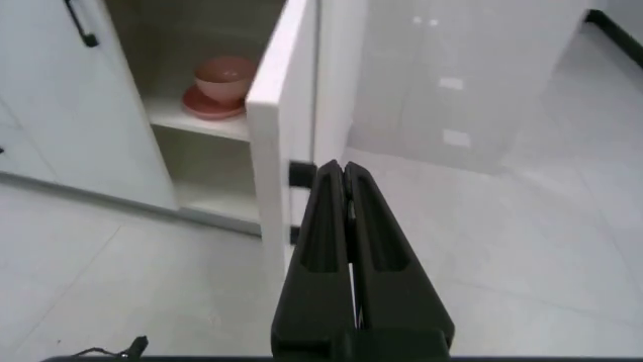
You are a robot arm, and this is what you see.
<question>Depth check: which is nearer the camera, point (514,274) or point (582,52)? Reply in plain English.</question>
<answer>Going with point (514,274).</answer>
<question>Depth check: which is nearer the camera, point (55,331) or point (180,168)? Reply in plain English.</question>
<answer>Going with point (55,331).</answer>
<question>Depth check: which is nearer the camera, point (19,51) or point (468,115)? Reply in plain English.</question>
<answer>Going with point (19,51).</answer>
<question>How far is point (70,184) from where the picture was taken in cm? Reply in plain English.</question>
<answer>It's roughly 100.6 cm from the lens.</answer>
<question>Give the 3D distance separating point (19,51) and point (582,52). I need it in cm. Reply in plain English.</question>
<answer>It comes to 240.8 cm.</answer>
